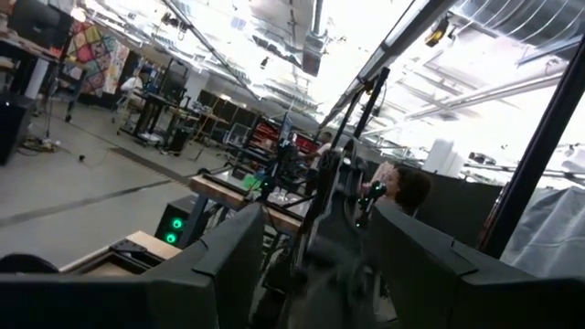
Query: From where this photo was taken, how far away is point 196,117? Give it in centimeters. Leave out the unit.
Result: 584.6
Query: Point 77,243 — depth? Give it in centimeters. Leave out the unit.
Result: 211.0
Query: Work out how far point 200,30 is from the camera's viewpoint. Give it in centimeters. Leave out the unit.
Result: 566.9
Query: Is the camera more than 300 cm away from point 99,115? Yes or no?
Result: yes
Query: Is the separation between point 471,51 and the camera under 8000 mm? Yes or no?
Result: yes
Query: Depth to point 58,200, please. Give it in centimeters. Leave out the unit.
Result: 255.5
